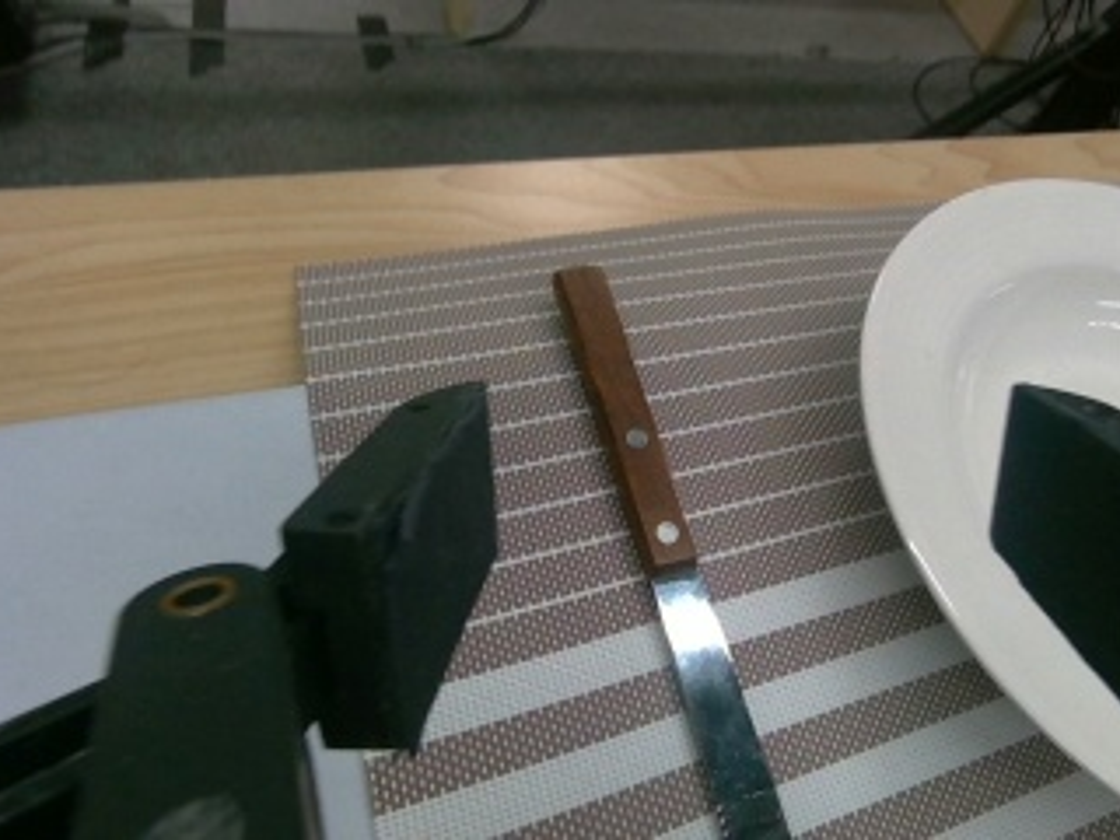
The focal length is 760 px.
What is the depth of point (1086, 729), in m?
0.167
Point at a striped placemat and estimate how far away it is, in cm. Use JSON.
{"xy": [908, 757], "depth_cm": 18.7}
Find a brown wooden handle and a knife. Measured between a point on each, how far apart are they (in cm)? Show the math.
Brown wooden handle: pixel (582, 292), depth ≈ 22.7 cm
Knife: pixel (743, 789), depth ≈ 17.3 cm
Gap across the image ≈ 13.0 cm
Depth gap = 22.7 - 17.3 = 5.4 cm
Total distance = √(gap across the image² + depth gap²) = √(13.0² + 5.4²) = 14.1 cm
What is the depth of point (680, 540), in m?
0.195
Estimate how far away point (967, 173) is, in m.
0.352
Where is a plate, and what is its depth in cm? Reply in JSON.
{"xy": [1062, 285], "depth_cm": 25.6}
